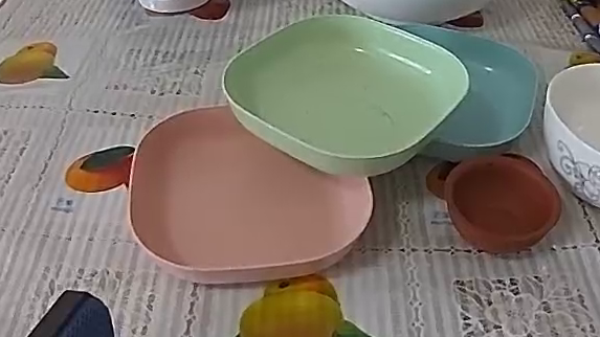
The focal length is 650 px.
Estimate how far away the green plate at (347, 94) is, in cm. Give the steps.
Actual size ≈ 14.1 cm
Edge pixels: (241, 50), (434, 131)
Size in pixels = sqrt((434 - 241)^2 + (131 - 50)^2) = 209 px
Depth = focal length * actual size / size in pixels = 650 * 14.1 / 209 = 43.9 cm
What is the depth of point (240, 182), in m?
0.407
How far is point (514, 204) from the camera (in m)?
0.397
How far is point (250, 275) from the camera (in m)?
0.335
